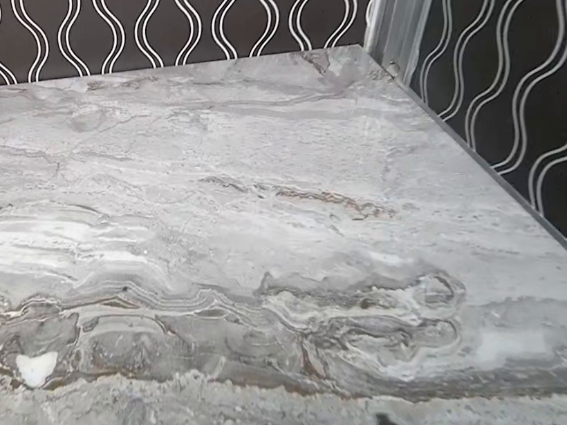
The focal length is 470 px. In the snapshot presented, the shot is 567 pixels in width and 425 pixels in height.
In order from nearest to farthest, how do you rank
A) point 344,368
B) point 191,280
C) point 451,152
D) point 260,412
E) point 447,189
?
point 260,412, point 344,368, point 191,280, point 447,189, point 451,152

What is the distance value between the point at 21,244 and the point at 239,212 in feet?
0.466

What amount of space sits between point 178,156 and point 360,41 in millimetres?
289

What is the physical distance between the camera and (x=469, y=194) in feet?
1.118

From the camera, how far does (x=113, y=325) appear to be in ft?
0.768

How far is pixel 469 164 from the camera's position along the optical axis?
1.194 ft

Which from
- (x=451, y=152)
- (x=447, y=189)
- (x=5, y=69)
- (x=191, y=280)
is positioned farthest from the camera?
(x=5, y=69)

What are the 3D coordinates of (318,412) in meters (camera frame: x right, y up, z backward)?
(0.012, -0.081, -0.221)

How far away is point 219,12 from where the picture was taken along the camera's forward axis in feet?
1.563

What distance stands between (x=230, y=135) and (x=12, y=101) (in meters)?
0.210

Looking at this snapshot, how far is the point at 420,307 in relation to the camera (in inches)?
10.66

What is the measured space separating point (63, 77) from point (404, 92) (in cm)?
33.3

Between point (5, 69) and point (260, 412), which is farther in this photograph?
point (5, 69)

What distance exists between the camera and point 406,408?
0.754ft

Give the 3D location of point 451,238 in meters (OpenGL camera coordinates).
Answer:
(0.090, -0.013, -0.309)

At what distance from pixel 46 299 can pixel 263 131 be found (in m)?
0.208

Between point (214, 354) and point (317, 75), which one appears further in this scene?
point (317, 75)

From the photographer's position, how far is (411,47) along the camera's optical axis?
53.5cm

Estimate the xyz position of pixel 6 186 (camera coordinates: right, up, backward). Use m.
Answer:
(-0.199, 0.017, -0.299)

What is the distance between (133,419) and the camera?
7.97 inches

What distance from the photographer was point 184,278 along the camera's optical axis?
26.3cm

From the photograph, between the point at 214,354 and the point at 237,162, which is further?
the point at 237,162

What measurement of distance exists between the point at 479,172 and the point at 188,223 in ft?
0.645
